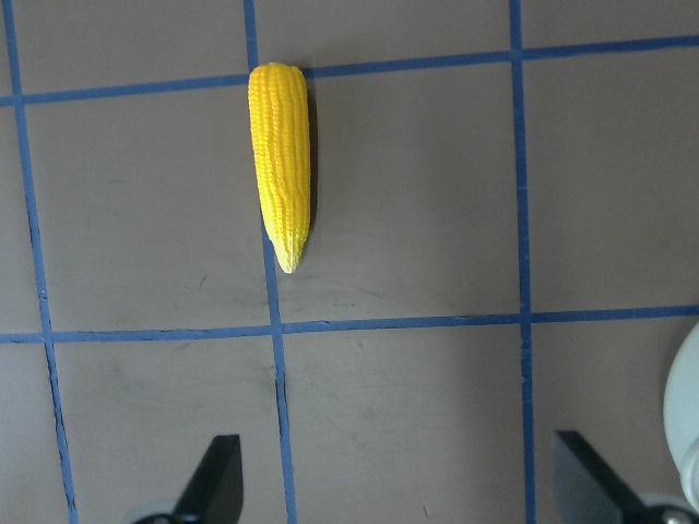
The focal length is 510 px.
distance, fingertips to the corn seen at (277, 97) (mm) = 343
